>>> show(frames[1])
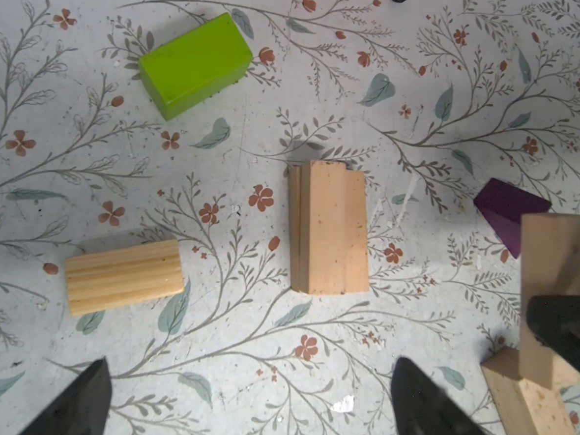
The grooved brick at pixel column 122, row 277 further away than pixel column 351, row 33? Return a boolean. false
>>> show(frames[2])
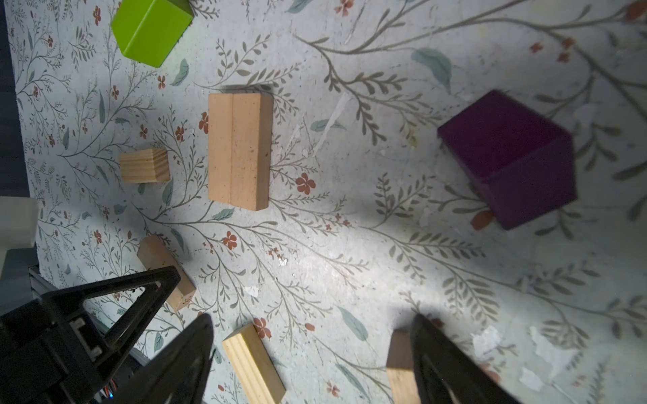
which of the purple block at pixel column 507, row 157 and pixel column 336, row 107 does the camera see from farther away pixel column 336, row 107
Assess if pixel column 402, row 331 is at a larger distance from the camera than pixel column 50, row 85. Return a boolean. false
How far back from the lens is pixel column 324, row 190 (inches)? 6 in
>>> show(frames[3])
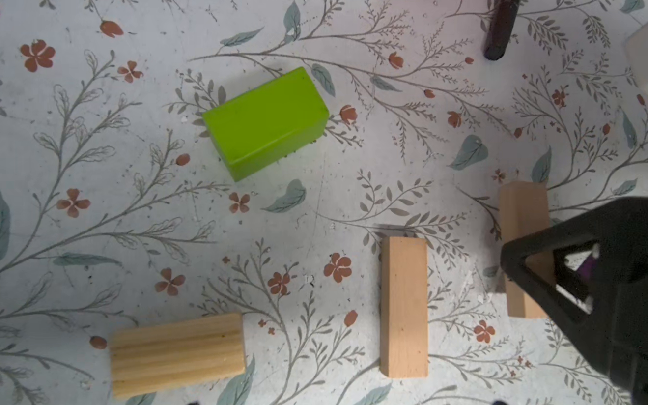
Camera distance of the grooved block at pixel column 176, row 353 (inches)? 6 in
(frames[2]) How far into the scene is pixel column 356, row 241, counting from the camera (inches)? 6 in
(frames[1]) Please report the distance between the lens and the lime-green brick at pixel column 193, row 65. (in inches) 7 in
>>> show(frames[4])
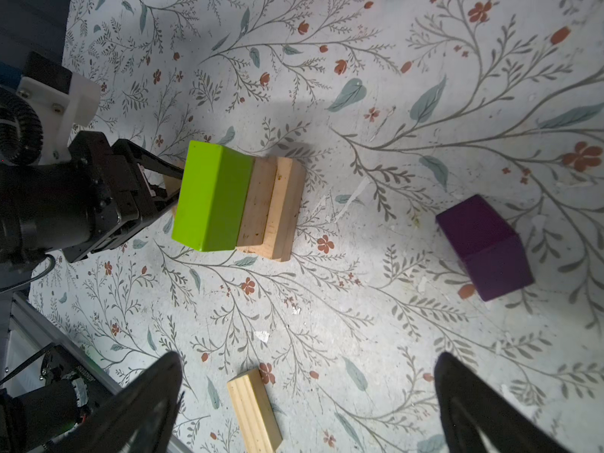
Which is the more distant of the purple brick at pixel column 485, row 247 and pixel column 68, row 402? pixel column 68, row 402
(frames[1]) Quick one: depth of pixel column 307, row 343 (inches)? 9 in
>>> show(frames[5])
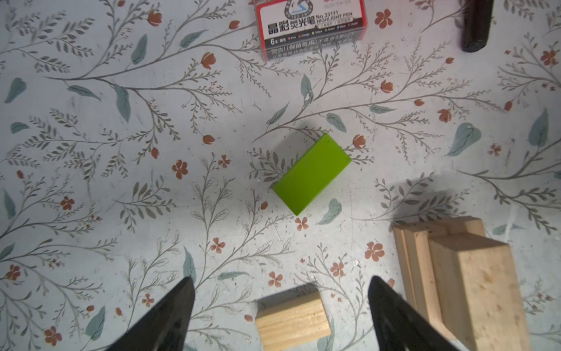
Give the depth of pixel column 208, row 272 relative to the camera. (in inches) 8 in
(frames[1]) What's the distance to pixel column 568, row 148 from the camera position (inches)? 13 in
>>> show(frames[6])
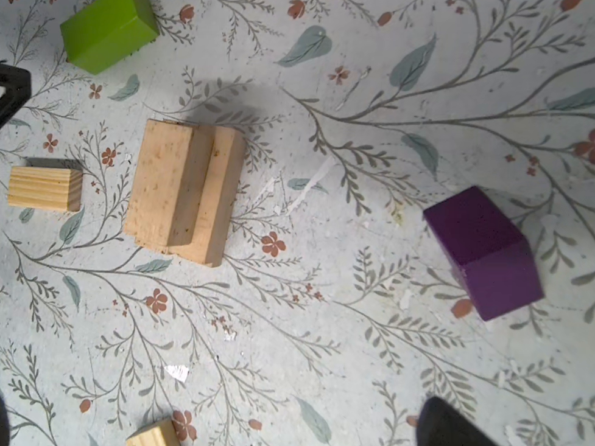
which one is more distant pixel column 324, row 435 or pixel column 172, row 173 pixel column 324, row 435
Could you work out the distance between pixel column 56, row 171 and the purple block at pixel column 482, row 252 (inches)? 11 in
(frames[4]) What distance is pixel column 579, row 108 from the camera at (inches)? 5 in
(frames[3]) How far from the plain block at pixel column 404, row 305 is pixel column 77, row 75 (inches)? 9 in
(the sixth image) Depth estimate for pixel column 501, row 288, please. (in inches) 9 in
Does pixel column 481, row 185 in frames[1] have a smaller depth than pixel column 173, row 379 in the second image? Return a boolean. false
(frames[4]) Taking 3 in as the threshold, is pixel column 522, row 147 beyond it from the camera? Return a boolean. true
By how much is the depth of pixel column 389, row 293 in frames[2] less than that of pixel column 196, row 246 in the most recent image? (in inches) 4 in
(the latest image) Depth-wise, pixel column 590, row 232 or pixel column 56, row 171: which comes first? pixel column 590, row 232
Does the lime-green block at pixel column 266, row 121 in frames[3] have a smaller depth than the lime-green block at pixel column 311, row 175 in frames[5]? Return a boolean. false
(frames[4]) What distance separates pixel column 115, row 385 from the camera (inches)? 14 in
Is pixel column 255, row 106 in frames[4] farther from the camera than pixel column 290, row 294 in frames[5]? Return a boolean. true
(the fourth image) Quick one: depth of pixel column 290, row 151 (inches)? 9 in
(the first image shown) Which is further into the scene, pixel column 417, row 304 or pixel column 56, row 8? pixel column 417, row 304
